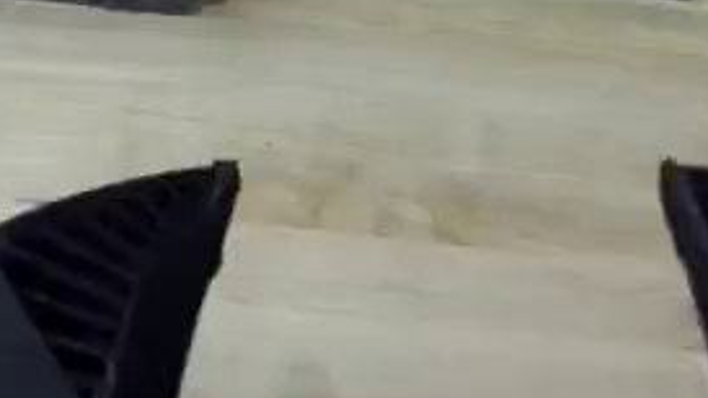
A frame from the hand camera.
closer one? the spot at pixel 525,99 / the spot at pixel 127,298
=> The spot at pixel 127,298, I think.
What is the distance between the camera and the spot at pixel 313,164 in cm?
=> The depth is 54.8 cm.
how far apart the spot at pixel 706,68 and the spot at pixel 525,99
[cm]
=> roughly 11.6 cm
Is the spot at pixel 9,378 further away from the camera than the spot at pixel 425,16?
=> no
Where along the depth axis is the spot at pixel 706,68, counting from the camera in cm?
=> 56.2 cm or so.
Compute the depth of the spot at pixel 409,148 in camera coordinates. [cm]
=> Roughly 54.9 cm.
In the actual world, the spot at pixel 313,164 is how far from the spot at pixel 127,298 in cm?
=> ~40.6 cm
